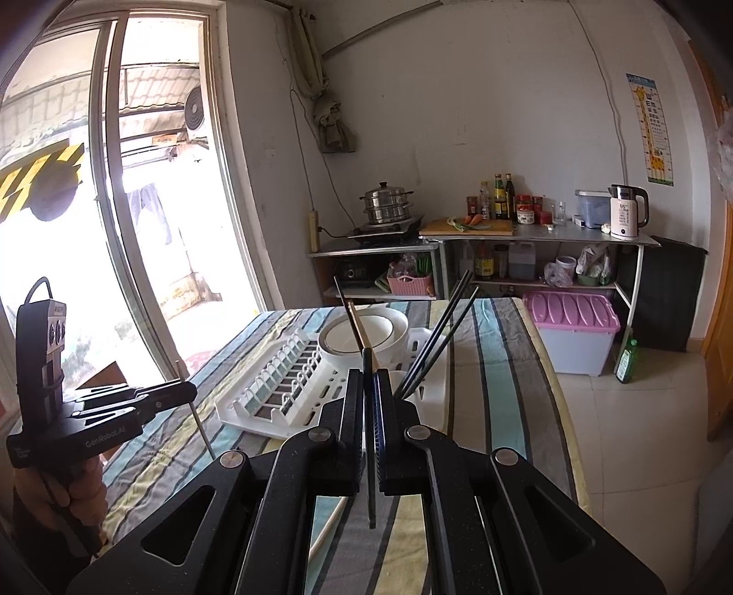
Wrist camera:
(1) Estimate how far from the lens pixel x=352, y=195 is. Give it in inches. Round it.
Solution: 69 in
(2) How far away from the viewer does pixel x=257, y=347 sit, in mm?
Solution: 640 mm
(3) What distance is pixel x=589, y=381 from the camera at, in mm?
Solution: 1054 mm
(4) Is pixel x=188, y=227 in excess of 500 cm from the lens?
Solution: no
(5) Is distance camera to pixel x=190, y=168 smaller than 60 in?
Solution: no
